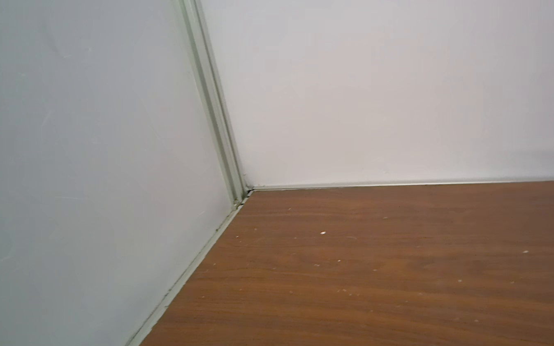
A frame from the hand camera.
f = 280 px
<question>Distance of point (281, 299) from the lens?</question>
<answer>approx. 11.8 in</answer>
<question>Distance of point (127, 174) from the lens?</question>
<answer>approx. 14.1 in</answer>
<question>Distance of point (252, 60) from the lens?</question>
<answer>approx. 20.2 in</answer>
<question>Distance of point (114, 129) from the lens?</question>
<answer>approx. 13.8 in</answer>
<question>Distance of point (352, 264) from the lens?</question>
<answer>approx. 12.7 in</answer>
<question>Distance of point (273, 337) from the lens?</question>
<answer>approx. 10.2 in</answer>
